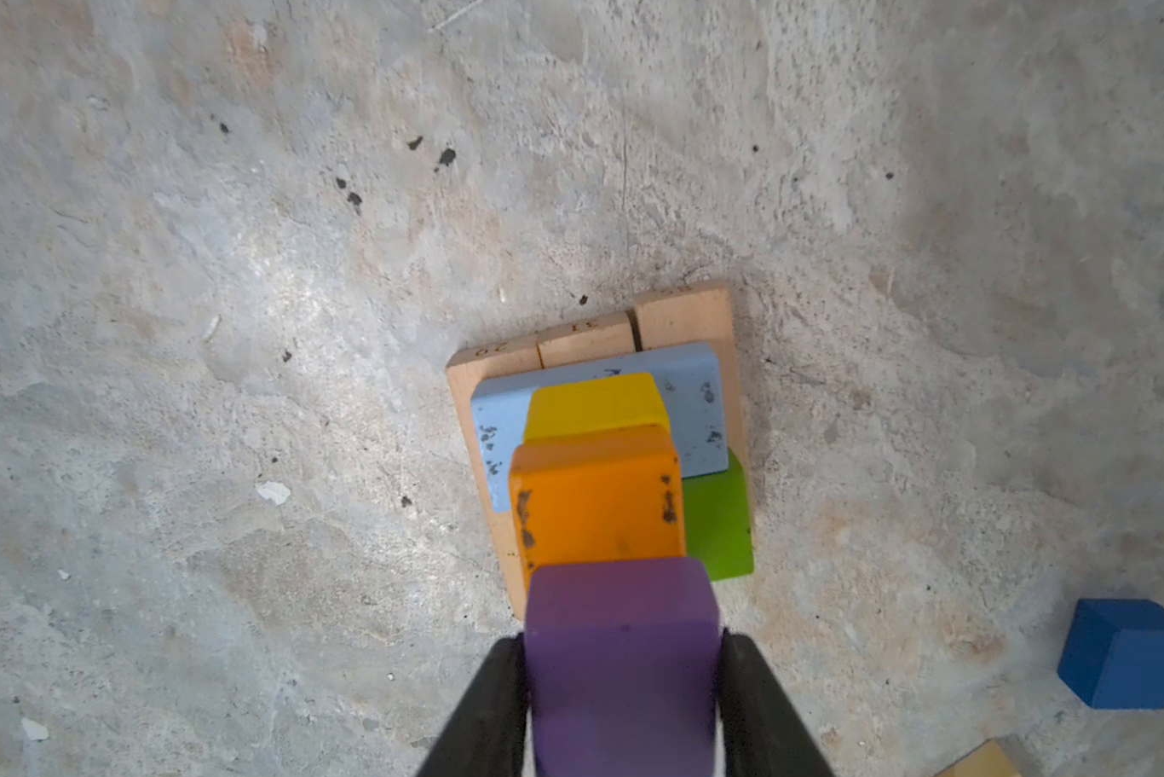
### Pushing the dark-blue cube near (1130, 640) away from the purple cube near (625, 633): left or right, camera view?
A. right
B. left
A

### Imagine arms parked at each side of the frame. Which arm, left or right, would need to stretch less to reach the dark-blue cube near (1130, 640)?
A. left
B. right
B

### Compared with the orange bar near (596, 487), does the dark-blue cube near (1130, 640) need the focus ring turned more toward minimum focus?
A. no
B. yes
A

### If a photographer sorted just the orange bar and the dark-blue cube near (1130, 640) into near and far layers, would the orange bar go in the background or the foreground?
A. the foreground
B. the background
A

